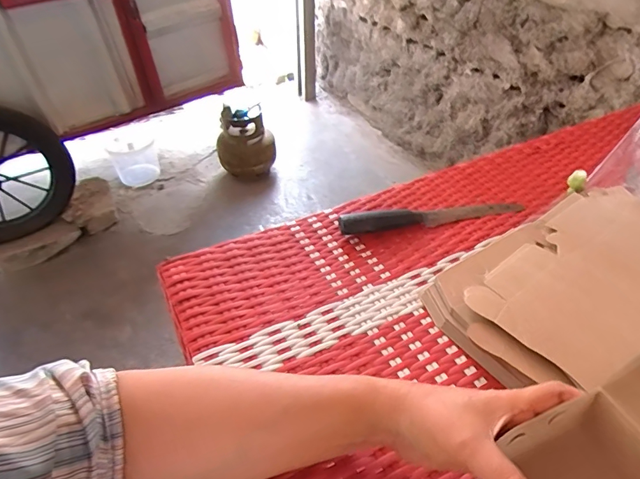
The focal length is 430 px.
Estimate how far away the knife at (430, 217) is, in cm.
54.9
